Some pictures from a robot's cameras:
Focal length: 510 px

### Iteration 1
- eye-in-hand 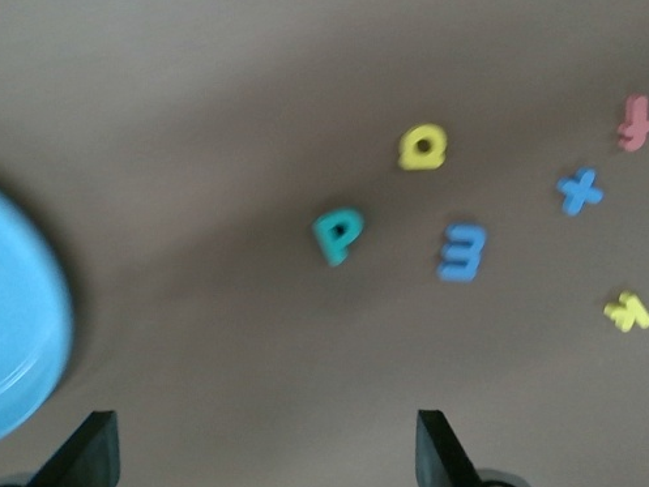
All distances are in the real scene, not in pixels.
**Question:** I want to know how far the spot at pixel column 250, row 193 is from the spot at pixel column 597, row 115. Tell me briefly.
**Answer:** Estimated: 22.1 centimetres.

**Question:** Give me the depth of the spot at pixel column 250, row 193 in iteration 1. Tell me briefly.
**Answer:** Roughly 29.8 centimetres from the viewpoint.


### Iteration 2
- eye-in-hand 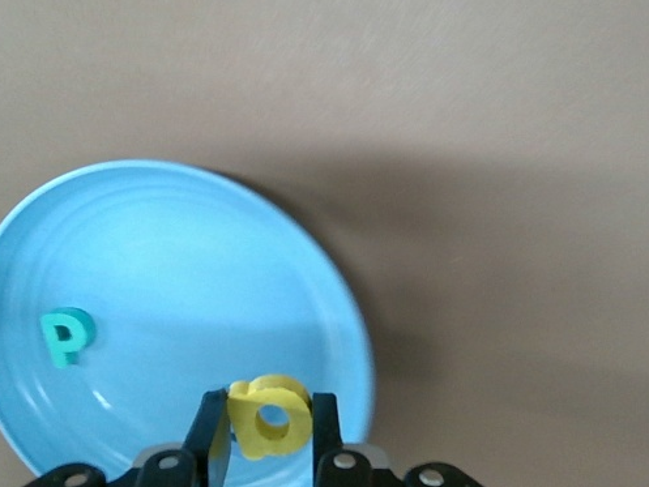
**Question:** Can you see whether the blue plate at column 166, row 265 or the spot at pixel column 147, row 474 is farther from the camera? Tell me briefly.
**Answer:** Probably the blue plate at column 166, row 265.

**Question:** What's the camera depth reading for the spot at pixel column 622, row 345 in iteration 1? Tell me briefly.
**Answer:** 39.5 centimetres from the camera.


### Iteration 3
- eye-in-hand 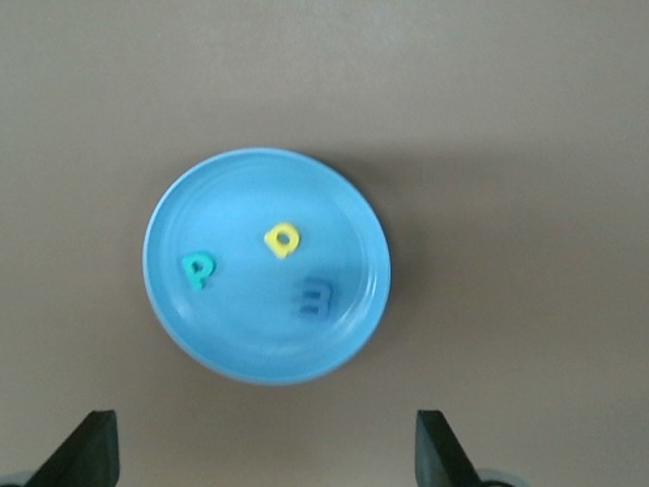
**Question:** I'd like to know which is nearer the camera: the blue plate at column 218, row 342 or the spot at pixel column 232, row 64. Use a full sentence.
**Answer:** The spot at pixel column 232, row 64 is closer to the camera.

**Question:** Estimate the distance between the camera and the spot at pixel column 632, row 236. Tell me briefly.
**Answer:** Around 40.7 centimetres.

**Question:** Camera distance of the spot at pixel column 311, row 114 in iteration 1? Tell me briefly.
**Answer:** Approximately 28.8 centimetres.

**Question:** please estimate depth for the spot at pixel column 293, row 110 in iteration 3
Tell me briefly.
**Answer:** 38.6 centimetres from the camera.

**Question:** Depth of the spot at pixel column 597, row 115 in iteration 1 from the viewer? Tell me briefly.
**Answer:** Roughly 32.0 centimetres.

